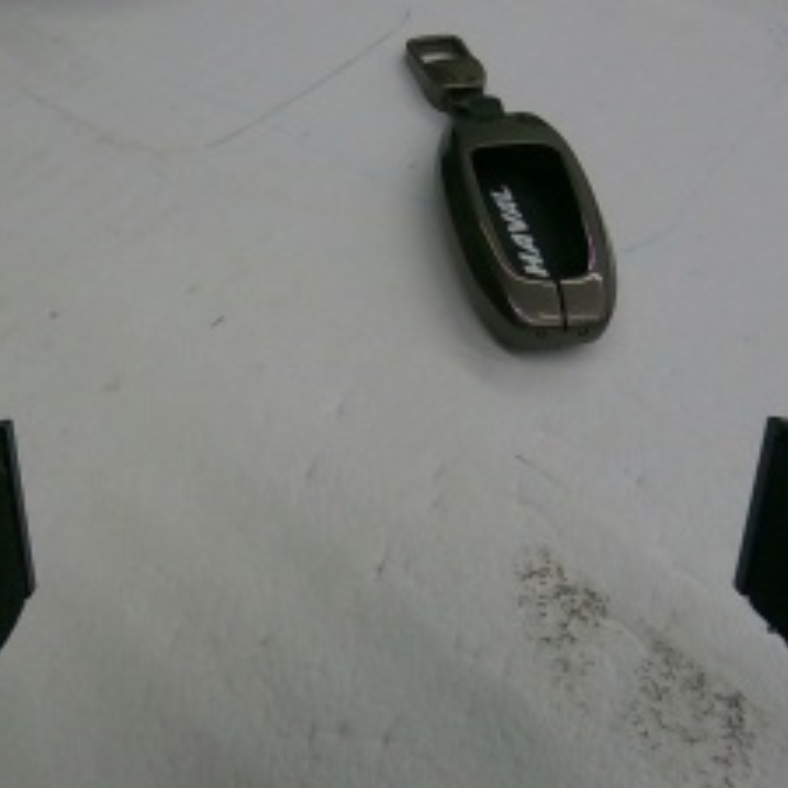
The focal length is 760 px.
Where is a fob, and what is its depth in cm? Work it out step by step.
Pixel: (520, 201)
Endpoints: (449, 204), (578, 169)
Span in pixels = √((578 - 449)² + (204 - 169)²) = 134 px
True span ≈ 3.5 cm
Distance from the camera = focal length × true span / span in pixels = 760 × 3.5 / 134 = 19.9 cm
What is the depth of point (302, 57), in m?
0.280
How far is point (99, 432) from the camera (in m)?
0.178
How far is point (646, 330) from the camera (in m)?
0.195
